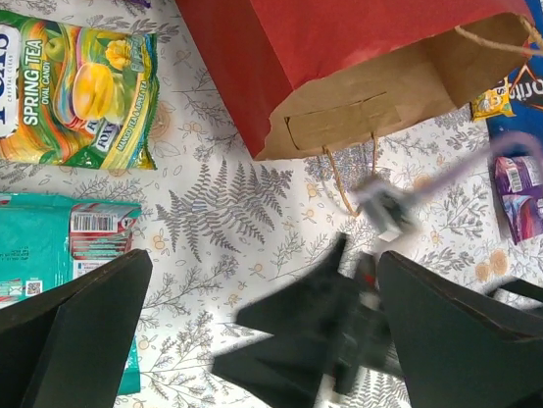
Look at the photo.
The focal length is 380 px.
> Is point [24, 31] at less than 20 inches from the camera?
yep
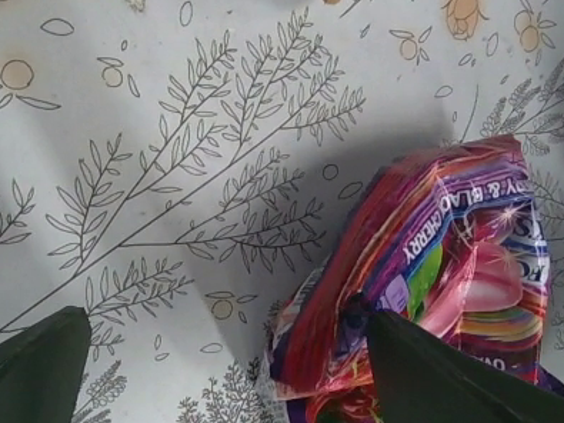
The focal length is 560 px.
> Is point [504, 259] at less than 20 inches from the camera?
yep
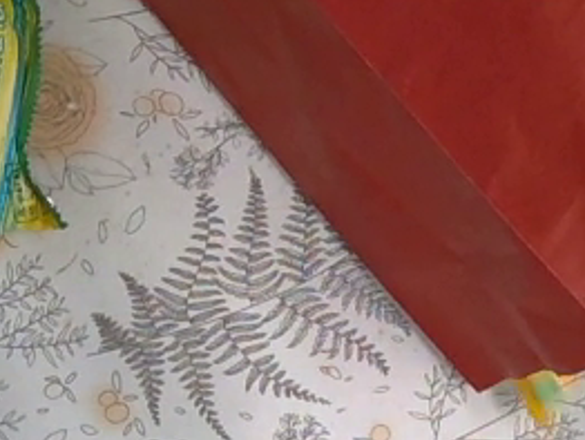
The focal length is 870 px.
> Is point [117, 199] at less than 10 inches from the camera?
nope
